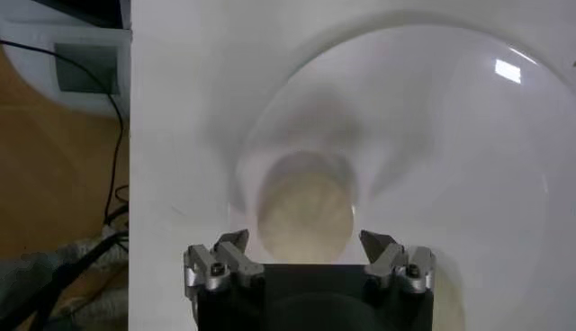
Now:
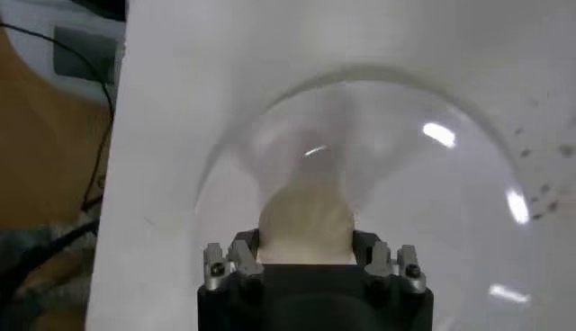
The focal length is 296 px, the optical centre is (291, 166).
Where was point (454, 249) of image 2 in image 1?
[516, 204]
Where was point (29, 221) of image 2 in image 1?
[54, 243]
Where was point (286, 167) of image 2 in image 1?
[322, 136]
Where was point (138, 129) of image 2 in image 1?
[156, 115]
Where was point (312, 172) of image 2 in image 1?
[350, 138]
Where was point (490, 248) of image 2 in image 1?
[559, 198]
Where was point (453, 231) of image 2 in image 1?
[513, 184]
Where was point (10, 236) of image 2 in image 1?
[38, 259]
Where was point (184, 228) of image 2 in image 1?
[219, 216]
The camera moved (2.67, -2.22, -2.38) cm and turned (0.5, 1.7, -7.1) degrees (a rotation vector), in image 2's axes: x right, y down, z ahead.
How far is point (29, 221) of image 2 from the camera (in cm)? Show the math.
In image 1: (54, 243)
Lens distortion: small
With the camera's turn undone = (54, 243) rotated by (-0.5, -1.7, 7.1) degrees = (31, 216)
Shift in y = 216 − 221 = -5 px, too small to triangulate
Depth ≈ 101.4 cm
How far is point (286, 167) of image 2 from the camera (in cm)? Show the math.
In image 1: (322, 136)
Lens distortion: small
With the camera's turn undone = (322, 136) rotated by (-0.5, -1.7, 7.1) degrees = (316, 142)
Shift in x = 316 − 286 = 30 px
Pixels from centre = 316 − 291 = 25 px
Depth = (focal length × move right − pixels from centre × move ahead) / shift = (296 × 2.67 − 25 × (-2.38)) / 30 = (790.32 − (-59.5)) / 30 = 849.82 / 30 = 28.3 cm
